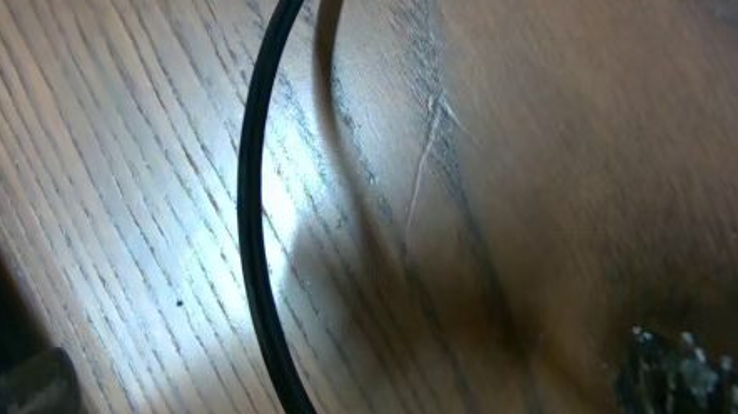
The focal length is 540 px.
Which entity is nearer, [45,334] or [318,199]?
[318,199]

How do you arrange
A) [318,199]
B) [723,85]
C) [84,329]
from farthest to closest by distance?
1. [84,329]
2. [318,199]
3. [723,85]

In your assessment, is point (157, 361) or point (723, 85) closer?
point (723, 85)

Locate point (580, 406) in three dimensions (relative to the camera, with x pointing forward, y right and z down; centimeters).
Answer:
(11.8, 4.5, 4.2)

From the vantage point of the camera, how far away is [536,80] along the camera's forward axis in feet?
0.362

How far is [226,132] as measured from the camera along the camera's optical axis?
5.09 inches

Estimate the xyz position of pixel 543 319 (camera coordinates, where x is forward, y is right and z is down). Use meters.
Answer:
(0.117, 0.037, 0.024)

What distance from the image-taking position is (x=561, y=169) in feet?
0.366

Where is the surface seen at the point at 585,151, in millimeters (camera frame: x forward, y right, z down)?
(110, 43, -11)

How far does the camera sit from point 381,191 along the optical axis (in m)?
0.122

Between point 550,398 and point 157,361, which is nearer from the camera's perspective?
point 550,398

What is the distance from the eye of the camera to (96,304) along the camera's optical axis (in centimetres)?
14.8

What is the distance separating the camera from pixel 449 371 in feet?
0.408

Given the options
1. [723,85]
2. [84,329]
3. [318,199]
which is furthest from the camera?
[84,329]

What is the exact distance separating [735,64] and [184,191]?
0.393ft

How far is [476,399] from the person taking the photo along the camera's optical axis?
12.4cm

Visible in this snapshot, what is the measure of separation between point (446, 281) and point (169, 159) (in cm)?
7.5

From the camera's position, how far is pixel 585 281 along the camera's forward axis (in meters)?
0.114

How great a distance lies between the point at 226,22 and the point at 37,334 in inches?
4.29

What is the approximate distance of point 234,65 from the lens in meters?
0.126

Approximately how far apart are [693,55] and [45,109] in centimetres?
15.4

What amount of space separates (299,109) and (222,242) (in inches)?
1.54

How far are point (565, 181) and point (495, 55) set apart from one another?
0.095ft
